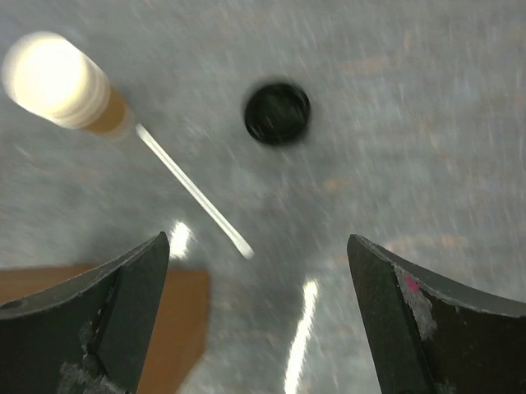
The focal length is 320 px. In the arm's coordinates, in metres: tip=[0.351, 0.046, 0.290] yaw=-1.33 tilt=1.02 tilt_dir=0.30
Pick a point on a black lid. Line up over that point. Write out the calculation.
Black lid: pixel (278, 108)
Where the gripper would land: (279, 245)
Error right in the picture ≈ 0.002 m
Error up in the picture ≈ 0.183 m
Picture right, in the arm's axes = (cos(yaw), sin(yaw)) = (cos(-1.33), sin(-1.33)) = (0.238, -0.971)
Picture up, in the arm's axes = (-sin(yaw), cos(yaw)) = (0.971, 0.238)
Move = error right × picture right + error up × picture up = 0.002 × (0.238, -0.971) + 0.183 × (0.971, 0.238) = (0.178, 0.042) m
Goal = tip + move = (0.351, 0.046) + (0.178, 0.042) = (0.529, 0.088) m
Distance to move = √(0.178² + 0.042²) = 0.183 m
Lined up to begin with (within 0.02 m)? 0.183 ≥ 0.02, so no
